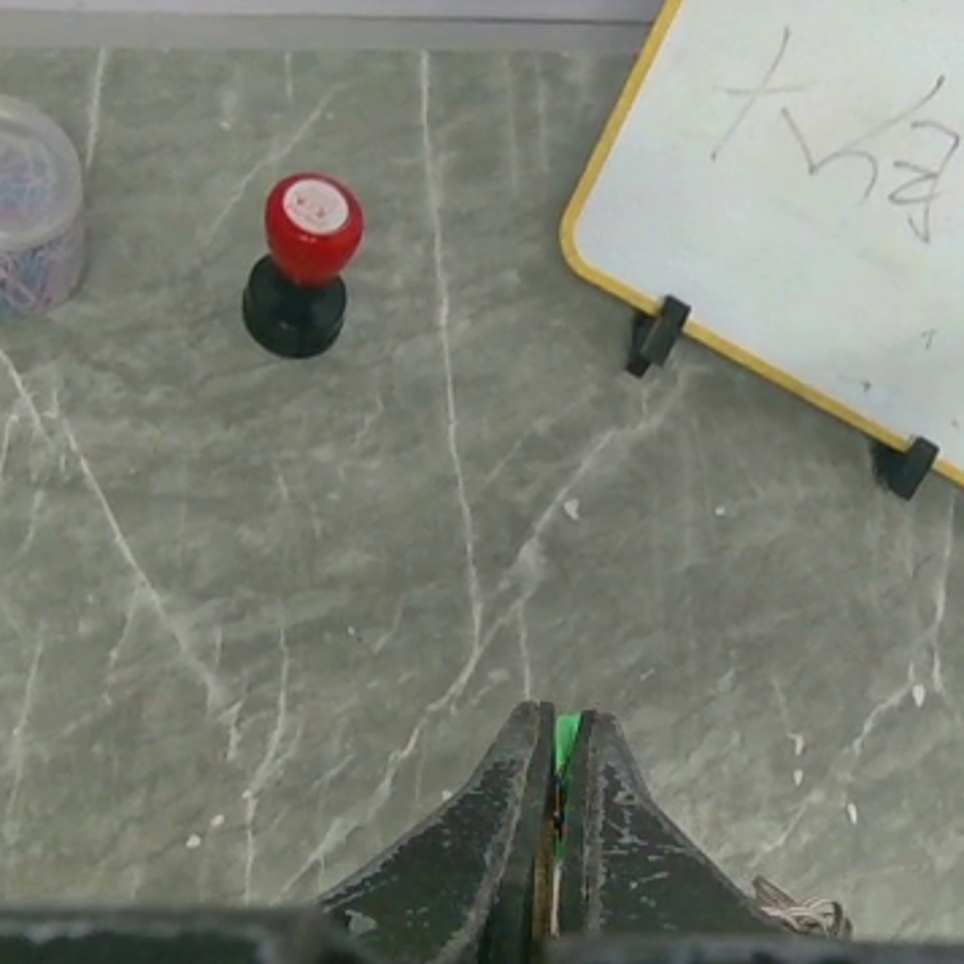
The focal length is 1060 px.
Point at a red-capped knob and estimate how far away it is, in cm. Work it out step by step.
Pixel: (311, 206)
Opposite edges: (314, 174), (314, 287)
Size in the image = 287 - 174 = 113 px
Actual size: about 4.1 cm
Depth = focal length * actual size / size in the image = 1060 * 4.1 / 113 = 38.5 cm
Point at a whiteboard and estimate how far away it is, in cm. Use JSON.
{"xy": [930, 217], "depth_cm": 51.3}
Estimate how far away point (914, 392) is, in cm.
53.0
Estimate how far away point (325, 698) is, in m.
0.405
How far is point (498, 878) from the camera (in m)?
0.085
